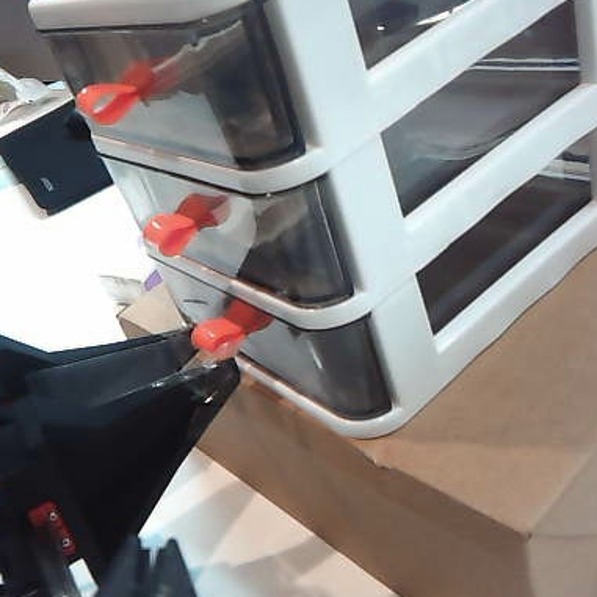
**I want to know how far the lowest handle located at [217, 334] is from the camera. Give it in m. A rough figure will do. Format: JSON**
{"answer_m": 0.27}

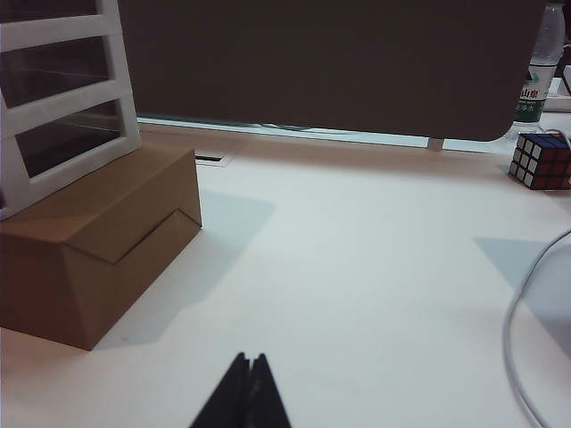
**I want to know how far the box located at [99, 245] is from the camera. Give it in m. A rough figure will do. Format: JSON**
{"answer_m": 0.27}

